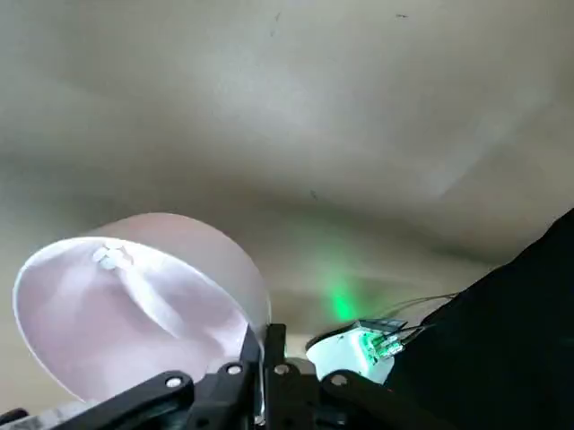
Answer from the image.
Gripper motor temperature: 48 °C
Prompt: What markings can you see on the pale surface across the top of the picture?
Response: It has a few small dark specks or scuff marks.

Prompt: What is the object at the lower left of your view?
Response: A pale pink bowl or cup

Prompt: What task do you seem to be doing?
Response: You seem to be holding or moving a pale pink, bowl-like container with your gripper.

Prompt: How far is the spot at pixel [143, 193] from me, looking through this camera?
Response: Maybe 362 mm.

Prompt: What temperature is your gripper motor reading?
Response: 48 °C

